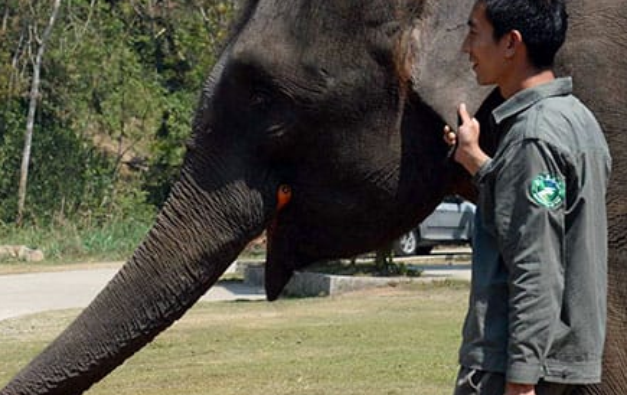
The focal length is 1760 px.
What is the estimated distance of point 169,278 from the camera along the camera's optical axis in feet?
20.0

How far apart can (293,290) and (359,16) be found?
18.4m

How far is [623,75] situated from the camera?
5.62 meters

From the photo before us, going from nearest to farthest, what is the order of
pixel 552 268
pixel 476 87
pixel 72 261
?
pixel 552 268
pixel 476 87
pixel 72 261

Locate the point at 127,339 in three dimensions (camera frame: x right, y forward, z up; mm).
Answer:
(-630, 5998, -482)

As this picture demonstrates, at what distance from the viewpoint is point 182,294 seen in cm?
612

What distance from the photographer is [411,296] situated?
74.6ft

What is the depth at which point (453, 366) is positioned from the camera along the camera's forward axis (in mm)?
14764

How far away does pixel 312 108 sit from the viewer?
606 centimetres

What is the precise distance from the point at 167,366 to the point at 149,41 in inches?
1048

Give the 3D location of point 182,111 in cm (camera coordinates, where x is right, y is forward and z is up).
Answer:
(-300, 4069, 196)

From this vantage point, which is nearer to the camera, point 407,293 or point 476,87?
point 476,87

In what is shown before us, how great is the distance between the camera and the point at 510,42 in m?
4.93

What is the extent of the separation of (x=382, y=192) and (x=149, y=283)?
864mm

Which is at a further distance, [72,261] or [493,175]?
[72,261]

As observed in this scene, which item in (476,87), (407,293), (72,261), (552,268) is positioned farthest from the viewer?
(72,261)

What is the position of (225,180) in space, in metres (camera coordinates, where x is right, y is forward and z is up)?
(-0.31, 6.18, 0.06)

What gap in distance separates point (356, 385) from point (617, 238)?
8339mm

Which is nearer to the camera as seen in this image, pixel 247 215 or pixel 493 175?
pixel 493 175

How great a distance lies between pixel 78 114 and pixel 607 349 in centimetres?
3569

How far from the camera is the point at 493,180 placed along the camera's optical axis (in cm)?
491

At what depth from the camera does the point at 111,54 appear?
41030 millimetres

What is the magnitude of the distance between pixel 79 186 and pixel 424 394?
27.3 meters
